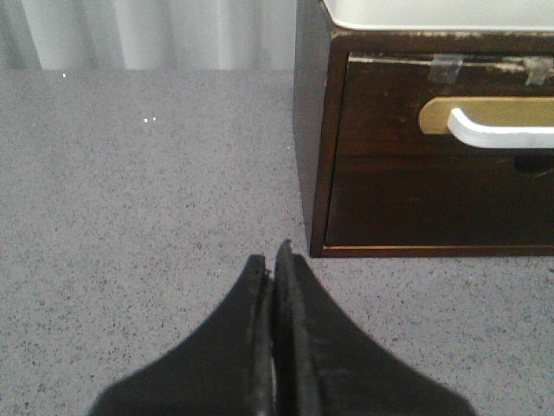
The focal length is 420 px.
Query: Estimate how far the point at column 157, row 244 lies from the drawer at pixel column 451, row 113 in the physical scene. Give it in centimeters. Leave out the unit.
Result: 27.8
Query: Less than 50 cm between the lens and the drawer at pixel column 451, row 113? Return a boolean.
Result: True
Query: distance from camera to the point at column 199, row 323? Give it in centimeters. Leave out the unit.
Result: 33.7
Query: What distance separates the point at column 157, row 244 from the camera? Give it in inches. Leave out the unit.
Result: 15.9
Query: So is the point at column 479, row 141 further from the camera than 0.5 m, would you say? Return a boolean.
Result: False
